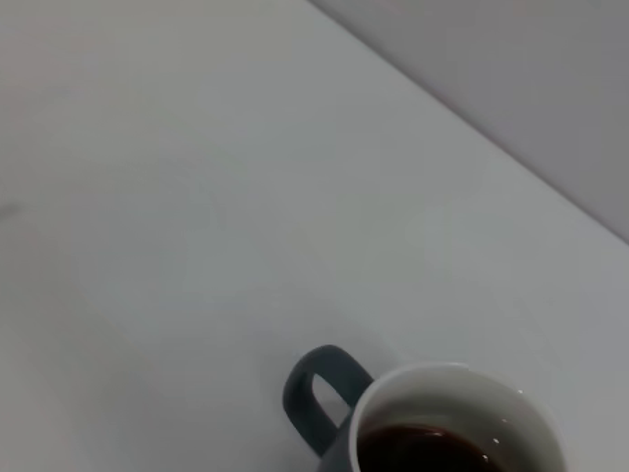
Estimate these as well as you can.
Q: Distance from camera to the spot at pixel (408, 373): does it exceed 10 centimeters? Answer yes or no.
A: yes
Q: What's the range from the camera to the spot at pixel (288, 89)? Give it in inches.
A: Its depth is about 21.5 inches.
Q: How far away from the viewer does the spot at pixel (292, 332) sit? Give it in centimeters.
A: The camera is 41.3 centimeters from the spot at pixel (292, 332).
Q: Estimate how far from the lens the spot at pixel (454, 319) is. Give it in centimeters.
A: Depth: 43.5 centimeters.
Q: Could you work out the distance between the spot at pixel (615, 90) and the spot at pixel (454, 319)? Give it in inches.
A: Around 5.9 inches.
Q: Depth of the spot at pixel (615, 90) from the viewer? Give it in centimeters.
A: Somewhere near 44.5 centimeters.
